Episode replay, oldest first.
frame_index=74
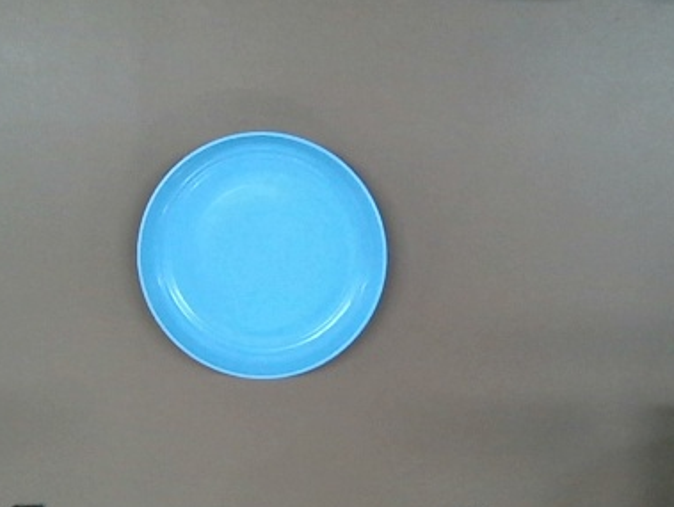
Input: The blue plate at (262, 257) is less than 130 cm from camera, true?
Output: Yes.
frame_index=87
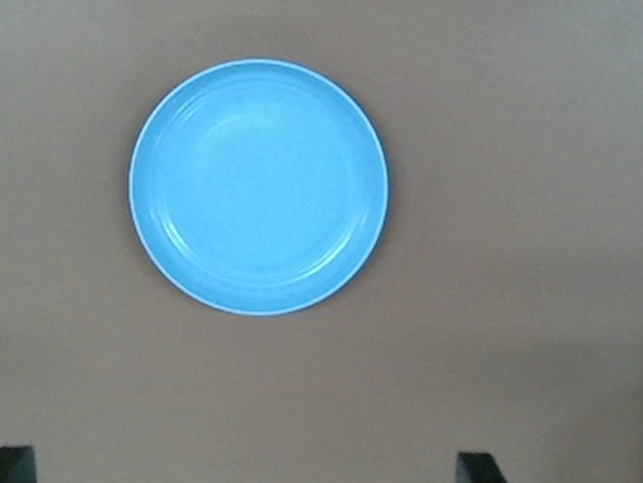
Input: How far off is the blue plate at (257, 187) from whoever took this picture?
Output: 56.5 cm.
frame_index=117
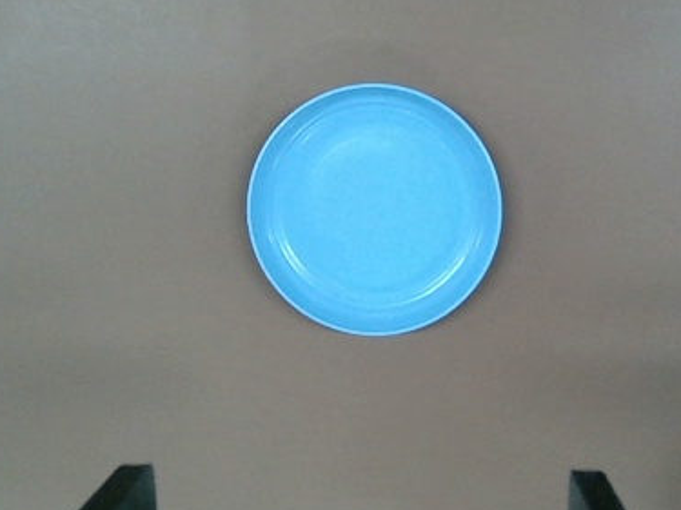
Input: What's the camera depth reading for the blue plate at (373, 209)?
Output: 56.7 cm.
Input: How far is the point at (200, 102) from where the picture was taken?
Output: 57.2 cm.
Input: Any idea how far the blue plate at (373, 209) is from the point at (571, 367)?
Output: 21.4 cm.
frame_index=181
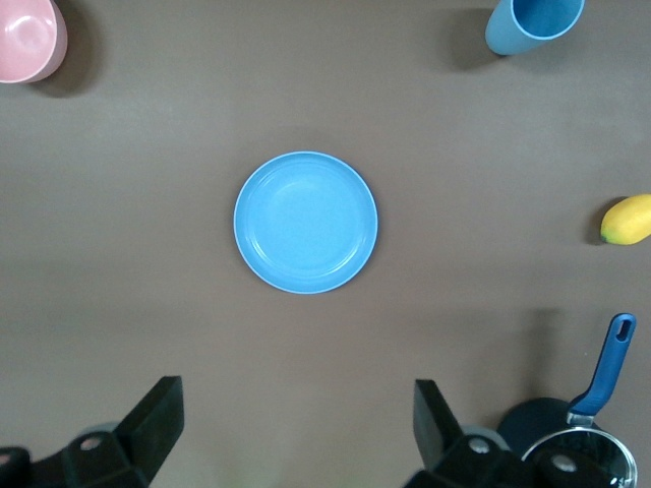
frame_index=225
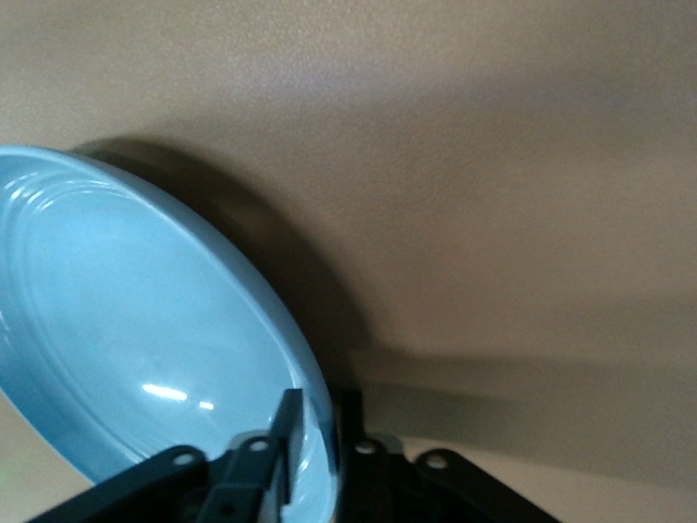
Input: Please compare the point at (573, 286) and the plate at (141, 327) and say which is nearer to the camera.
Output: The point at (573, 286).
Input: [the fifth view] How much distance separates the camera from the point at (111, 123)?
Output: 14.3 cm.
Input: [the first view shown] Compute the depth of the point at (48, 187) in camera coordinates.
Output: 55.6 cm.
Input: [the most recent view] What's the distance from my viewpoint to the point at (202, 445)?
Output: 20.2 cm.
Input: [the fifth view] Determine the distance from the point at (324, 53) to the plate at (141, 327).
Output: 13.6 cm.
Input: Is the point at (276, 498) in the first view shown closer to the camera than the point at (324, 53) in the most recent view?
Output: No.
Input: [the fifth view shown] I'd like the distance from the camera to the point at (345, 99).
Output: 11.0 cm.
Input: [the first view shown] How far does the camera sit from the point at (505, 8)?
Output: 55.8 cm.
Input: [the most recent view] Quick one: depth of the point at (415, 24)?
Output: 9.6 cm.
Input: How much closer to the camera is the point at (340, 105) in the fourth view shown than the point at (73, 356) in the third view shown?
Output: 8.5 cm.
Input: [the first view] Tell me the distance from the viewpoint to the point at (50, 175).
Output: 55.5 cm.
